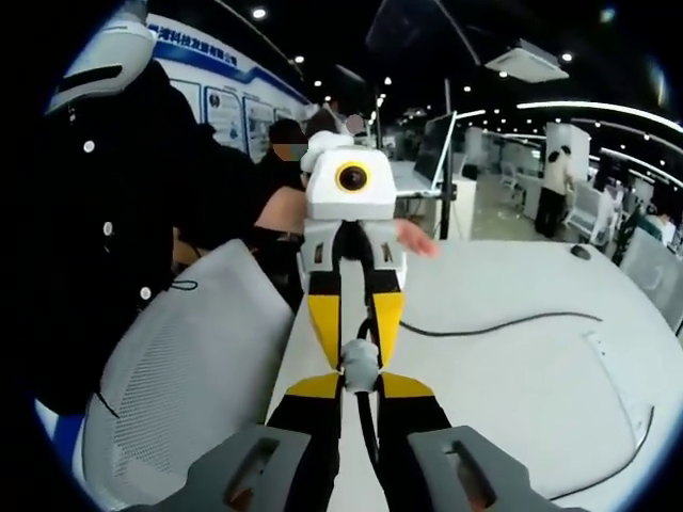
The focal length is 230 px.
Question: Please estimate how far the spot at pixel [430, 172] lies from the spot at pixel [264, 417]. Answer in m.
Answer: 0.731 metres

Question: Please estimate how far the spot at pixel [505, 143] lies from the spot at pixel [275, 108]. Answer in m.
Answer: 5.003 metres

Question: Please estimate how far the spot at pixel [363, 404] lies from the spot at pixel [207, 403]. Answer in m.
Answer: 0.238 metres

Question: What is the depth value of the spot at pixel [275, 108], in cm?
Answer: 266.3 centimetres

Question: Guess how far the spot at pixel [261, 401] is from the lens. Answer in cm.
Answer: 27.6 centimetres

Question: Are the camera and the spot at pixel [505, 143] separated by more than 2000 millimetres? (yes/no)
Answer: yes

